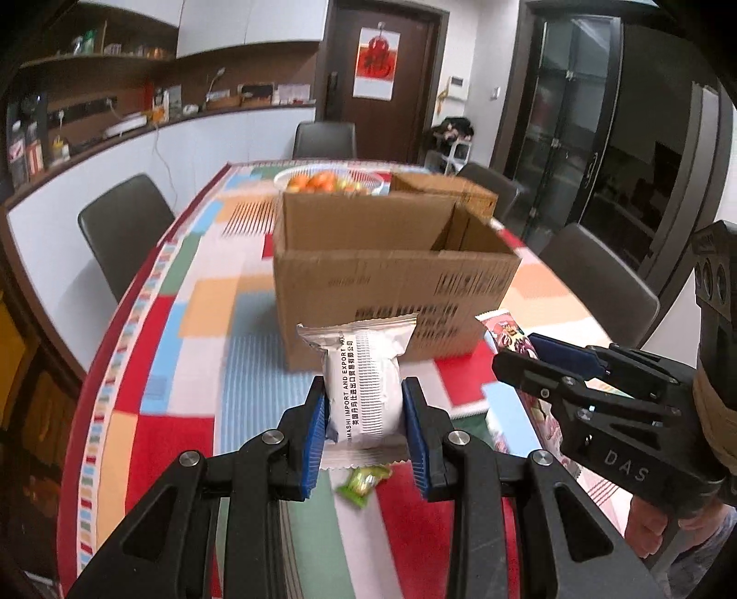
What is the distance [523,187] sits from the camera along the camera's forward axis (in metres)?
1.598

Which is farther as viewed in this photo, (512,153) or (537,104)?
(512,153)

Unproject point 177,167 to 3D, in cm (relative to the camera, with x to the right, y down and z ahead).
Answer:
(-116.6, -90.8, 129.6)

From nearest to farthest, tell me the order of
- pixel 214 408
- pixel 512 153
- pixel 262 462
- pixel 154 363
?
pixel 262 462 → pixel 214 408 → pixel 154 363 → pixel 512 153

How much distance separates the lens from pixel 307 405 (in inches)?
3.81

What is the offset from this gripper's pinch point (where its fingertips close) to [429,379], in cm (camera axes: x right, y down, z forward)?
(7.5, 4.2, 18.4)

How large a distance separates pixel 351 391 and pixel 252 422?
0.661ft

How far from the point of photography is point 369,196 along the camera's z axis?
0.322 m

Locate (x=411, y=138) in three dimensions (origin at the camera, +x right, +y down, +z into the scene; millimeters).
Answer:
(420, -1598, 2203)

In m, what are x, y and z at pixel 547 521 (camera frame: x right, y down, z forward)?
(0.042, 0.048, 0.041)

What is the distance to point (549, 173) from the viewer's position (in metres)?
1.320

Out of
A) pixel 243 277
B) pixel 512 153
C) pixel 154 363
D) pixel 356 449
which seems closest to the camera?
pixel 356 449

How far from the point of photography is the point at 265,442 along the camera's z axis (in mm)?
75

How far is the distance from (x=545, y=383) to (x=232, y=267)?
1.517 feet

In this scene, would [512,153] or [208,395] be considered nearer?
[208,395]

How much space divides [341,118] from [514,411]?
8.126 feet

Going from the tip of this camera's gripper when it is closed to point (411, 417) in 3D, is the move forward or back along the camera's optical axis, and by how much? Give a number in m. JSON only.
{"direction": "back", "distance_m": 0.038}

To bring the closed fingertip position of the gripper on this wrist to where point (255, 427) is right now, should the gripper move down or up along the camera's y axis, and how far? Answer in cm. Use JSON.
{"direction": "down", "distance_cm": 7.8}

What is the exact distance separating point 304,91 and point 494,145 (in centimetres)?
144.9

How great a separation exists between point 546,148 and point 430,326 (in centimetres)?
180.0

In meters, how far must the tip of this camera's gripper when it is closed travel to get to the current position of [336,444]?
0.037

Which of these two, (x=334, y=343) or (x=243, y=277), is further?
(x=243, y=277)

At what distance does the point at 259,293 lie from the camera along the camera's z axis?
39.6 centimetres

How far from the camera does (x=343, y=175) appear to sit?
0.718m

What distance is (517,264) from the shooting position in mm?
248

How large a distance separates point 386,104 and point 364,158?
1.826 ft

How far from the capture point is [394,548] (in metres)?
0.176
